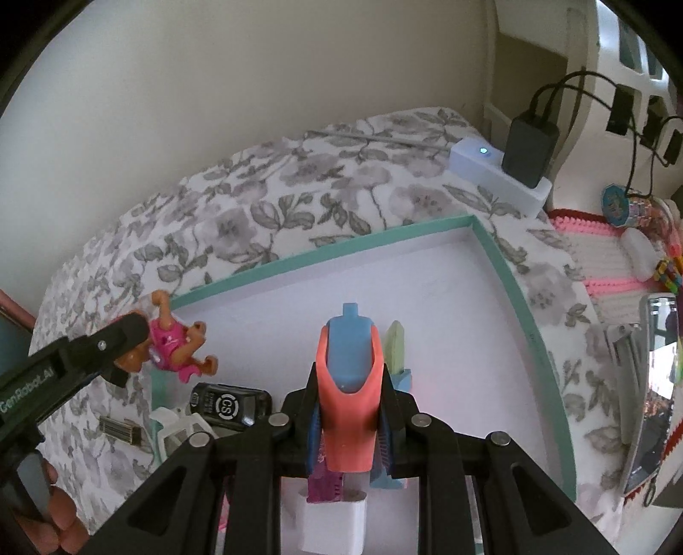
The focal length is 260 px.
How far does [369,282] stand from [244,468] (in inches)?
6.67

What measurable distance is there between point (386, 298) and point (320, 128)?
0.316 m

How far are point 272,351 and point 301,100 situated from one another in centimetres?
39.6

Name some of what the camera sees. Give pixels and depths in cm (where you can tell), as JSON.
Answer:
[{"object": "green stick", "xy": [394, 346], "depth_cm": 14.8}, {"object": "phone", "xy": [649, 384]}]

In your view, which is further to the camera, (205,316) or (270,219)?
(270,219)

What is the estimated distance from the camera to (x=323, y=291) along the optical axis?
0.693 ft

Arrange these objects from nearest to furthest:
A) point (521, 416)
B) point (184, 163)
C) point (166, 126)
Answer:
point (521, 416), point (166, 126), point (184, 163)

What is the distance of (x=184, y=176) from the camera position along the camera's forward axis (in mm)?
398

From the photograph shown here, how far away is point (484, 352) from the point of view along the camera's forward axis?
0.166 m

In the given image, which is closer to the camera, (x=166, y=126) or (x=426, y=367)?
(x=426, y=367)

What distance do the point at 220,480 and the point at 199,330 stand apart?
0.105 m

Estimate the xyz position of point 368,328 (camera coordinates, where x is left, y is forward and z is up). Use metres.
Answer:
(-0.009, 0.104, -0.011)

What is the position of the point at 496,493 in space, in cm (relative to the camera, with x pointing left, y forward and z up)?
(-3.9, 4.6, -4.9)

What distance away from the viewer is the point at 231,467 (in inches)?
2.41

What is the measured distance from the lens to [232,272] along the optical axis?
24.5 centimetres

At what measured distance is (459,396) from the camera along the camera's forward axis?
6.15 inches

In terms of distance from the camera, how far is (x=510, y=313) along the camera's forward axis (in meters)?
0.167

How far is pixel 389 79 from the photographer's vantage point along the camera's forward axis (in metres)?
0.316
